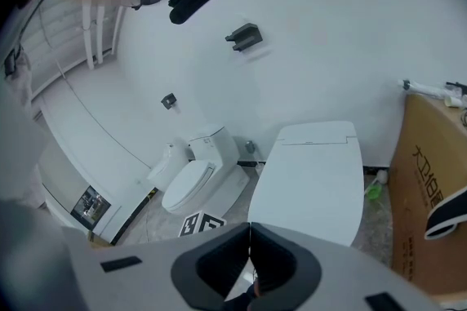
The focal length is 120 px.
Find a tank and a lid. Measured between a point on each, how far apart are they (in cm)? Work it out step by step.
Tank: pixel (213, 144), depth: about 87.5 cm
Lid: pixel (197, 171), depth: about 86.3 cm
Gap across the image: about 23.6 cm
Depth gap = 87.5 - 86.3 = 1.2 cm
Distance = sqrt(gap across the image^2 + depth gap^2) = sqrt(23.6^2 + 1.2^2) = 23.6 cm
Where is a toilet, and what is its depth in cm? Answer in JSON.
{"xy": [211, 182], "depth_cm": 86.5}
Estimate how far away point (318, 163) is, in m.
0.440
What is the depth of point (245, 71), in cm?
68.9
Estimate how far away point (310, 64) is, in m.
0.506
